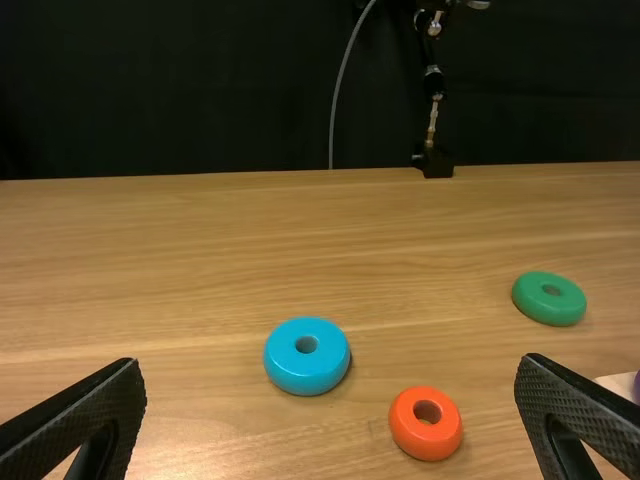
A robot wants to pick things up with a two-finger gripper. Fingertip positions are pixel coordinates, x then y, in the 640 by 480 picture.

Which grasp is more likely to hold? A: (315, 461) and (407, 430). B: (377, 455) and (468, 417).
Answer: B

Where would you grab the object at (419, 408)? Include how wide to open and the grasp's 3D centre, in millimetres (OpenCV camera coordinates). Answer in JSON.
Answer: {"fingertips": [[371, 410], [478, 454]], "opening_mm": 65, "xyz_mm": [60, 118, 236]}

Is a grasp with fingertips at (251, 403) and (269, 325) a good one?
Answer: No

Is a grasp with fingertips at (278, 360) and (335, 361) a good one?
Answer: No

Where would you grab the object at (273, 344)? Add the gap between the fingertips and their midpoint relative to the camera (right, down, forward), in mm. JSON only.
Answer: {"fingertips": [[250, 361], [363, 361]], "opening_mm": 81, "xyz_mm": [-12, 89, 281]}

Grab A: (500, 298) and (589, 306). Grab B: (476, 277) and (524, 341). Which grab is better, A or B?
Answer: A

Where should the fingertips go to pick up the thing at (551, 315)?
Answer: [[500, 286], [596, 323]]

